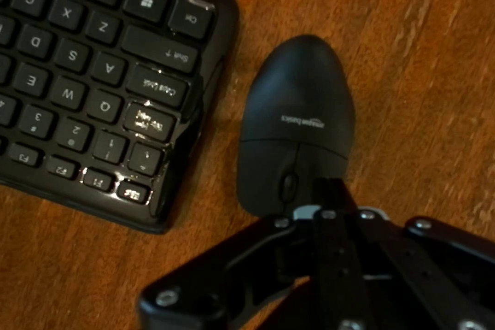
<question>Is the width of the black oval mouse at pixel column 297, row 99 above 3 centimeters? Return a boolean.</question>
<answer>true</answer>
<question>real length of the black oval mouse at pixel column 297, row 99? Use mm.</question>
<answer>96</answer>
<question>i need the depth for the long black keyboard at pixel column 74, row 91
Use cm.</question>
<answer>17.1</answer>
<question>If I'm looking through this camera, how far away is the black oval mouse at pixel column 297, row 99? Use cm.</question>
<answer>16.9</answer>
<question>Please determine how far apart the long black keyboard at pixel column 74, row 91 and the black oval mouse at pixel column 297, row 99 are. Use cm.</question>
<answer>11.3</answer>
